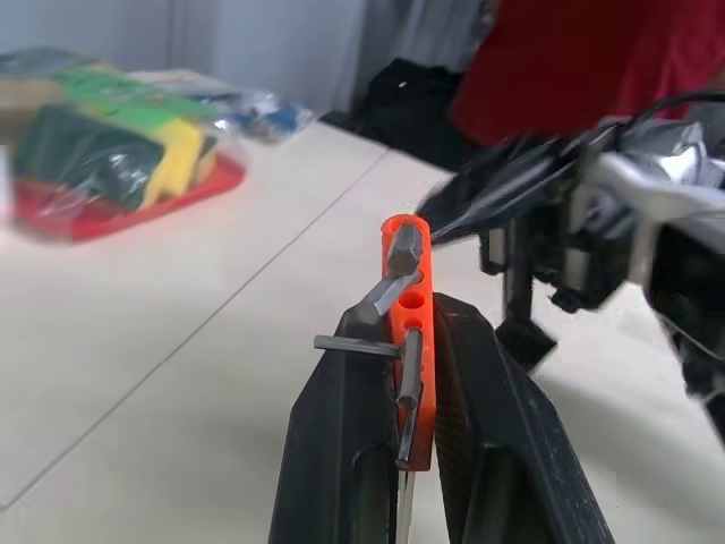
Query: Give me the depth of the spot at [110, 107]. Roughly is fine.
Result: 35 cm
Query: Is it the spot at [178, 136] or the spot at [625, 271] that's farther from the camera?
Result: The spot at [178, 136]
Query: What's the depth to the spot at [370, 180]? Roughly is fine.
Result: 57 cm
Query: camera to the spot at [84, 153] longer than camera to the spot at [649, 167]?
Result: Yes
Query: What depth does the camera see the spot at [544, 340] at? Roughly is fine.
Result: 19 cm
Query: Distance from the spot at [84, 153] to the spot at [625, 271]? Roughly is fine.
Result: 33 cm
